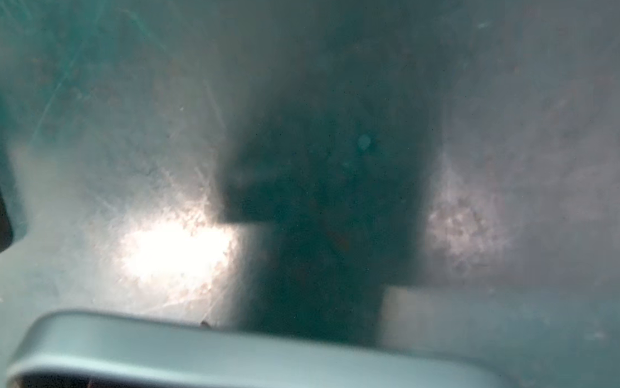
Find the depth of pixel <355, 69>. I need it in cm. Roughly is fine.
10
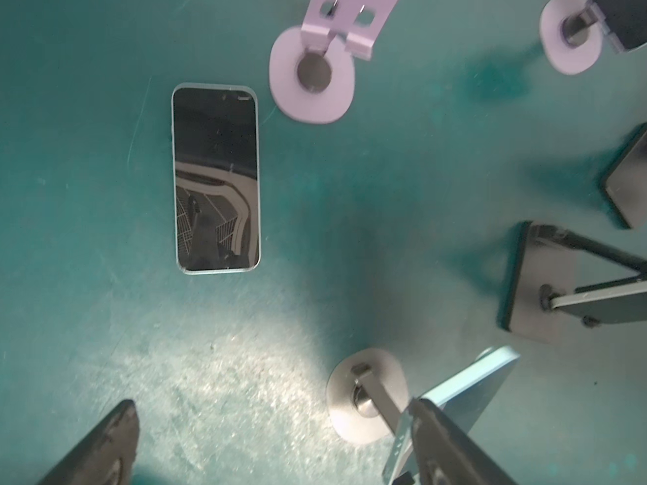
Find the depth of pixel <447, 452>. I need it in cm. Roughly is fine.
8
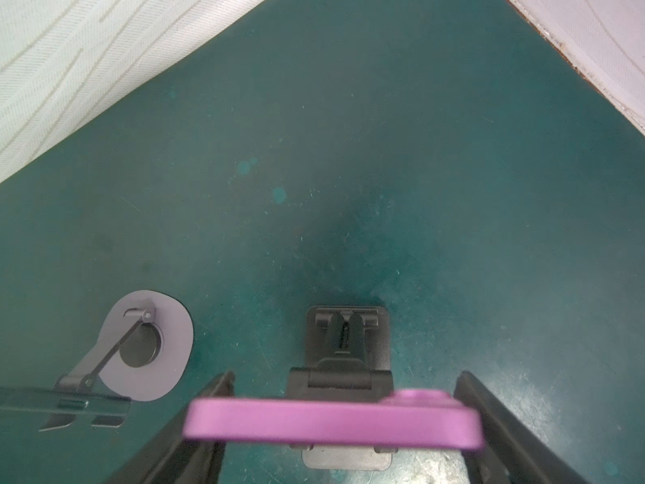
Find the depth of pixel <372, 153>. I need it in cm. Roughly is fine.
25
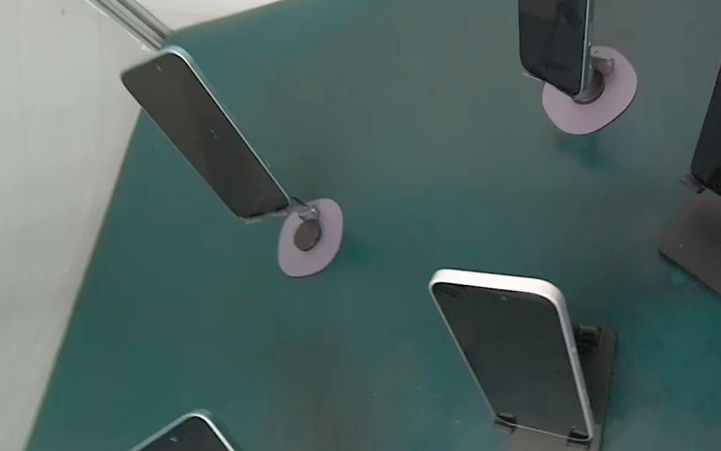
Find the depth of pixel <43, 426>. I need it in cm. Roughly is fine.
71
